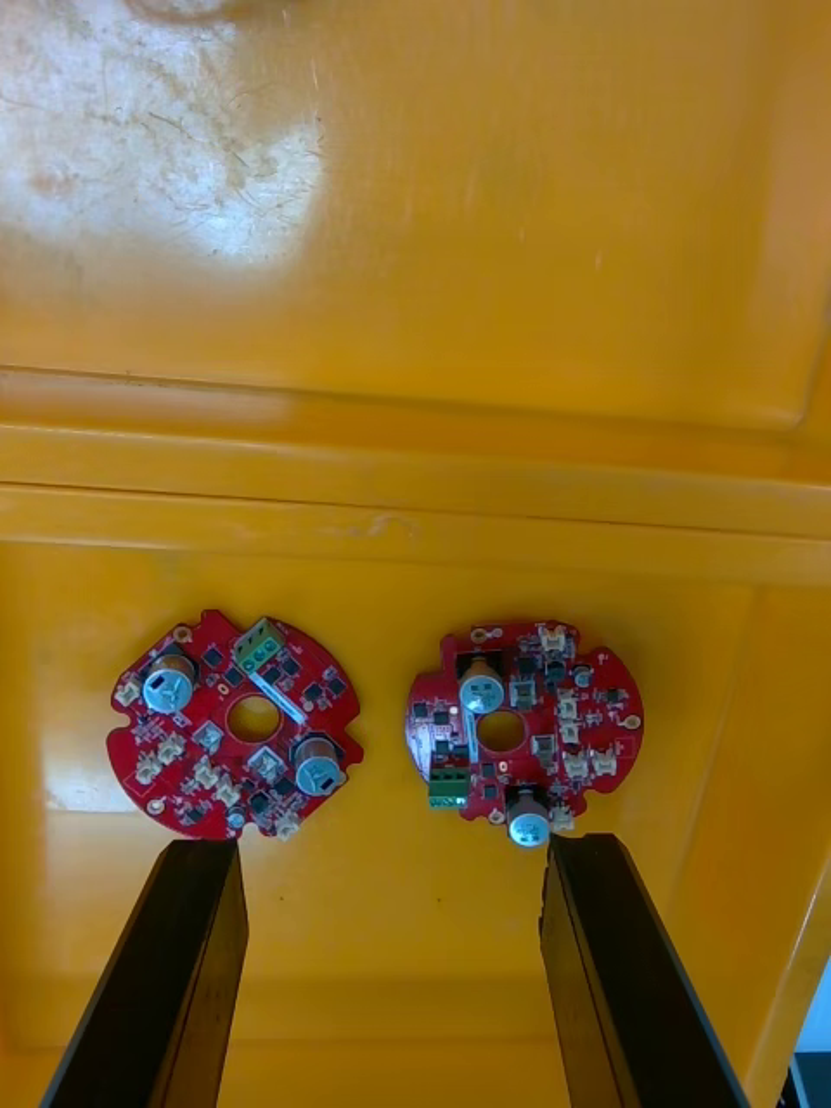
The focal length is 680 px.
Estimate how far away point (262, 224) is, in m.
0.21
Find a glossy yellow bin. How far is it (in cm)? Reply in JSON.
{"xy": [373, 333], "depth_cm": 22.2}
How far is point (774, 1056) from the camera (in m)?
0.26
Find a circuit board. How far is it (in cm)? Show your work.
Position in the image: (180, 752)
Opposite edges: (148, 812), (317, 643)
Apparent size = √((317 − 148)² + (812 − 643)²) = 239 px
True size ≈ 9.1 cm
Depth = focal length × true size ÷ apparent size = 680 × 9.1 ÷ 239 = 25.9 cm
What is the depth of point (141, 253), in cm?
21.0
